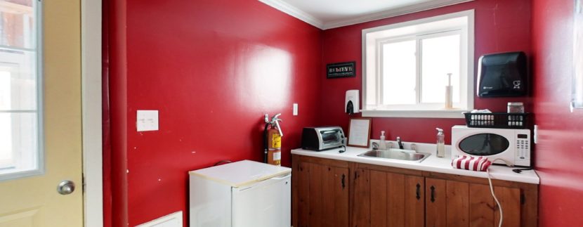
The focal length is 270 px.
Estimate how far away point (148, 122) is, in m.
1.590
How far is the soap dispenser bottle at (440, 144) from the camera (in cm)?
238.0
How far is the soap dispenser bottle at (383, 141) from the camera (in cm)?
274.4
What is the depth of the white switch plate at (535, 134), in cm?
178.6
